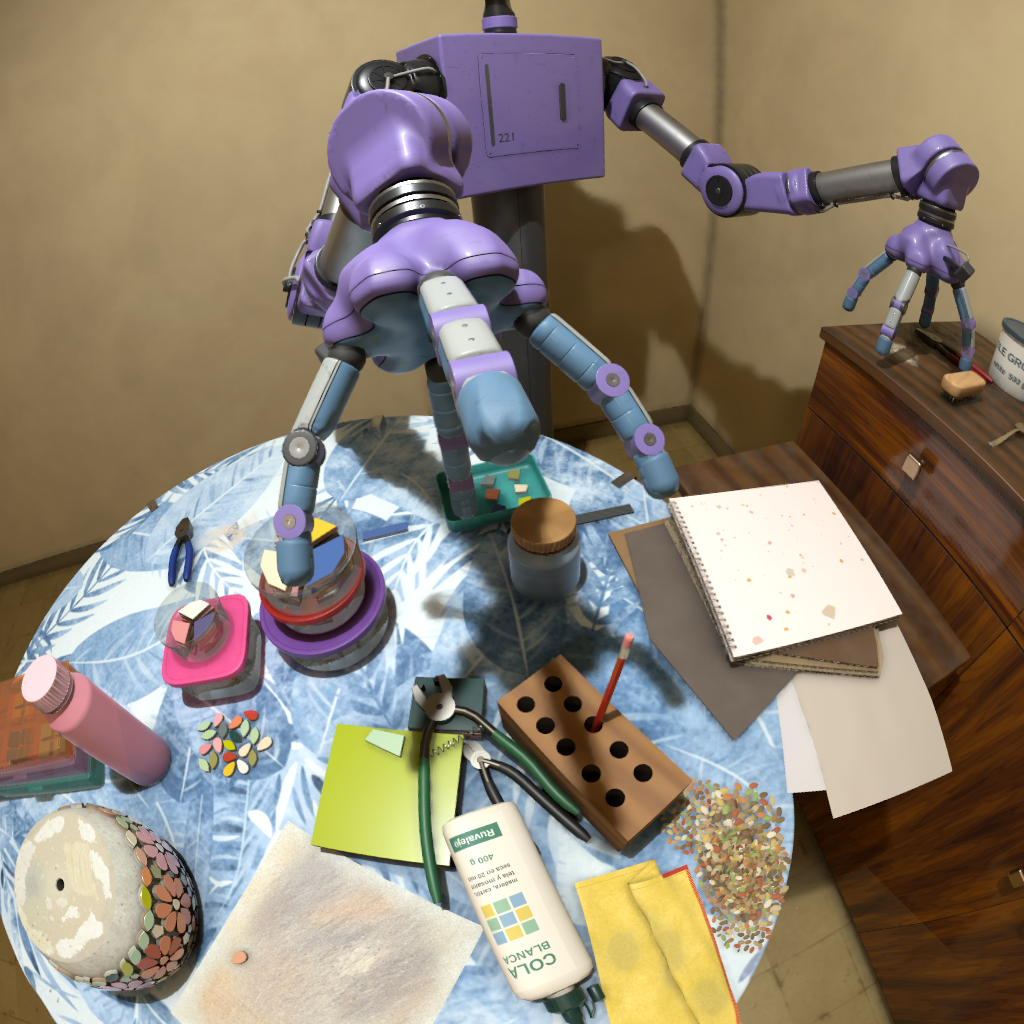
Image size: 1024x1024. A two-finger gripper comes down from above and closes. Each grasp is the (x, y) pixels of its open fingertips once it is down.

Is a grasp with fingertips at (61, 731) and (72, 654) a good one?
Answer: Yes

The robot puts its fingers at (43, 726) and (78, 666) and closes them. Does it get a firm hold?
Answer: Yes

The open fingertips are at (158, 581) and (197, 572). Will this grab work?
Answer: No

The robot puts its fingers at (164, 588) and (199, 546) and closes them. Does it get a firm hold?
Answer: Yes

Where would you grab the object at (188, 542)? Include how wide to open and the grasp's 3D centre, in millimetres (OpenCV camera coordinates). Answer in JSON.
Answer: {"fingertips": [[167, 558], [202, 546]], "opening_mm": 67, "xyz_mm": [-518, 64, 720]}

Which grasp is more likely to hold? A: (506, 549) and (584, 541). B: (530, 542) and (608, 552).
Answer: A

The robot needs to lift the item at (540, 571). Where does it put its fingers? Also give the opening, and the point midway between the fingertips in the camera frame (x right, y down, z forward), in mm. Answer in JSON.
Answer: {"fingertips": [[505, 542], [584, 539]], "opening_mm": 90, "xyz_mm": [38, 33, 600]}

